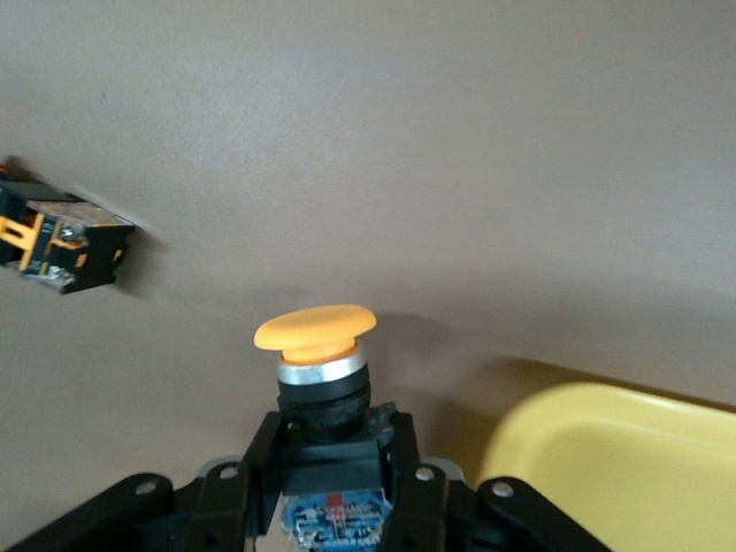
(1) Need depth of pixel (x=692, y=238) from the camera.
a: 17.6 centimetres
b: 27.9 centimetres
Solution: a
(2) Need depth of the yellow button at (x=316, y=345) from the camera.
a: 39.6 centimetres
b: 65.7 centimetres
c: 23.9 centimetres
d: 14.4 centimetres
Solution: d
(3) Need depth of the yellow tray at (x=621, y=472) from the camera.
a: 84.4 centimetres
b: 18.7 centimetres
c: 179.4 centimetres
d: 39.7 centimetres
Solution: b
